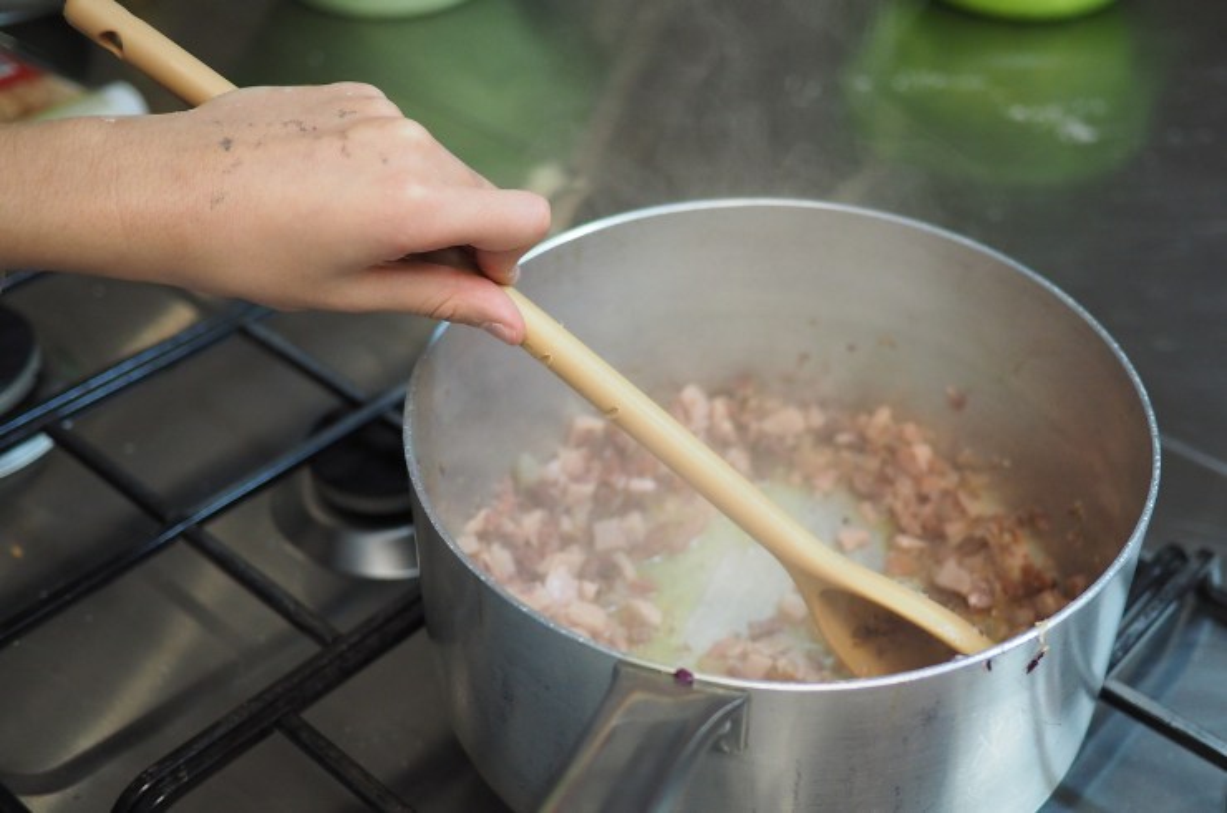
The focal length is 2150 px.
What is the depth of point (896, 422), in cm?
90.8
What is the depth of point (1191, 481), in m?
0.861
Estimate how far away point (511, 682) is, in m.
0.685
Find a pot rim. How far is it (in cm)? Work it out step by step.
Pixel: (849, 682)
Endpoints: (405, 410), (1154, 483)
Size in the image = sqrt((1154 - 405)^2 + (483 - 410)^2) = 753 px
Real size ≈ 24.0 cm
Depth = focal length * real size / size in the image = 2150 * 24.0 / 753 = 68.5 cm
